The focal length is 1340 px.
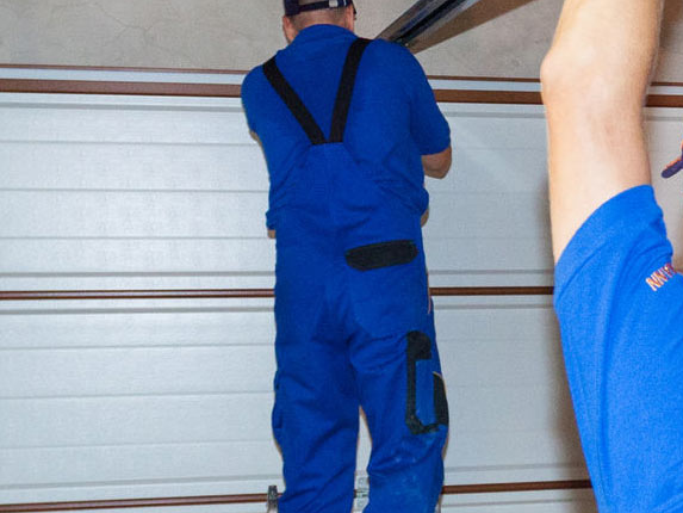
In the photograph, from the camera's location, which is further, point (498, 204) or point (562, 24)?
point (498, 204)

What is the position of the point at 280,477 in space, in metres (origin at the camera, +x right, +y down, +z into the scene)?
(-0.19, 0.74, 4.70)

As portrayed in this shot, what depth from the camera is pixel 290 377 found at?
4078 mm

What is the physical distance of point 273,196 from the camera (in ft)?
13.6

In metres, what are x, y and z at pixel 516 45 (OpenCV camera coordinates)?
(0.64, -0.78, 4.93)

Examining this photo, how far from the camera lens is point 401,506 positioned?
388cm

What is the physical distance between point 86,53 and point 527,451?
2.06m

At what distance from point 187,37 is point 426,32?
0.93 meters

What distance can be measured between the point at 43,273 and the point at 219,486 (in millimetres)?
910

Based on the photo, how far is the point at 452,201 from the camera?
190 inches

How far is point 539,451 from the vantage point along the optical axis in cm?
478

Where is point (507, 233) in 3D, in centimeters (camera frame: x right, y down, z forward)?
(59, -8, 483)

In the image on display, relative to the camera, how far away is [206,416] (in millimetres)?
4714

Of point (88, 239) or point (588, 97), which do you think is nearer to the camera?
point (588, 97)

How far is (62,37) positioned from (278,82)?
1183 mm

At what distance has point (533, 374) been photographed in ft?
15.8

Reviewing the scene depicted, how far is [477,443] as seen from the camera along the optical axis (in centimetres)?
477

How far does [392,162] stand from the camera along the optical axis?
389cm

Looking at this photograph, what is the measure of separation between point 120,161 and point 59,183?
8.1 inches

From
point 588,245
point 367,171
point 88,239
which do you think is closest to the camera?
point 588,245

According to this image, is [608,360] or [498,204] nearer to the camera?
[608,360]

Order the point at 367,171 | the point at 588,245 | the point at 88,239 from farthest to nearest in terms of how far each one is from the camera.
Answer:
the point at 88,239, the point at 367,171, the point at 588,245

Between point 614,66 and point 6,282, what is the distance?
3.70 meters
